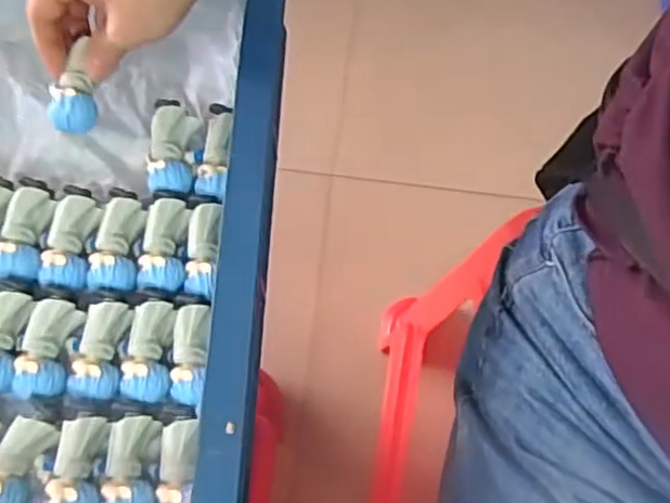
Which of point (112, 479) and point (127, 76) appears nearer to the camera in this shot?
point (112, 479)

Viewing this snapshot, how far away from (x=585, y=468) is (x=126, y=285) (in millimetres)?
266

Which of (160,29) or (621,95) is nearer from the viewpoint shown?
(621,95)

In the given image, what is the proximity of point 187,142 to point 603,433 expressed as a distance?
0.983 feet

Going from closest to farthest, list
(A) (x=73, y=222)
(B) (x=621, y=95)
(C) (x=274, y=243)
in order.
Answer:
(B) (x=621, y=95) → (A) (x=73, y=222) → (C) (x=274, y=243)

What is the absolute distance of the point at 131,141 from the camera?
464 mm

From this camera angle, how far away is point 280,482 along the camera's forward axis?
0.899 m

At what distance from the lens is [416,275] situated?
139.7 centimetres

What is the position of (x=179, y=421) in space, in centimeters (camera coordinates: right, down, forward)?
(-8.4, 9.1, 38.1)

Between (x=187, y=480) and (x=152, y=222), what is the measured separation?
0.149 metres

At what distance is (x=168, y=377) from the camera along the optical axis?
1.305 ft

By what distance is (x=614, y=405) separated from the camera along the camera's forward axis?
1.106ft

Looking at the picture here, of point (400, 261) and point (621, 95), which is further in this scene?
point (400, 261)

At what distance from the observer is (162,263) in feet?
1.361

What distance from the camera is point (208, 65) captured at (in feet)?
1.589

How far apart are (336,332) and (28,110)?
41.30 inches

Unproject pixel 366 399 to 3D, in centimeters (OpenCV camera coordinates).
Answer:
(4.7, 21.5, 103.1)

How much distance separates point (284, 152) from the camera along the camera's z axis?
1039 mm

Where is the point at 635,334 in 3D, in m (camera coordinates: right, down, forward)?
(0.134, 0.037, 0.314)

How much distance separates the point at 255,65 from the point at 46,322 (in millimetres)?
201

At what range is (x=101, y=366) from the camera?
0.394 metres

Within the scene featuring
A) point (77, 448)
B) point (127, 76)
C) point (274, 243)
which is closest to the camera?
point (77, 448)

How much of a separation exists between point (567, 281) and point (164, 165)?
0.810ft
